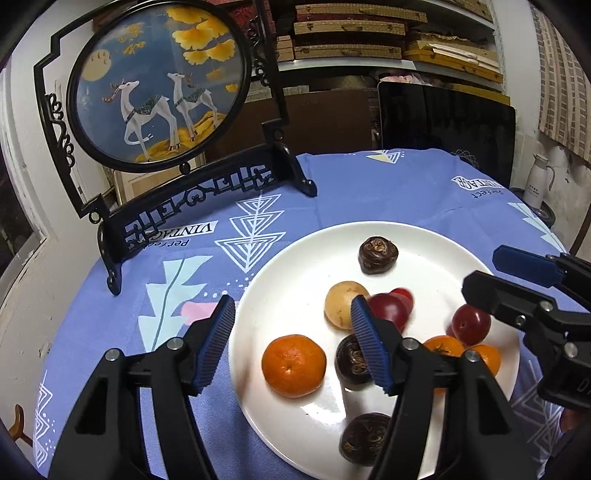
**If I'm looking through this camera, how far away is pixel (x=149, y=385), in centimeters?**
6.0

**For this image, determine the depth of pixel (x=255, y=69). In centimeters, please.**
30.0

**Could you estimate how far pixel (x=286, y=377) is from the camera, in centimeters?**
12.8

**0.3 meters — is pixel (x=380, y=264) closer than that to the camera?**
yep

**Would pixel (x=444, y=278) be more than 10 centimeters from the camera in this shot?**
yep

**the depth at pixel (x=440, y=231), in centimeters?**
26.6

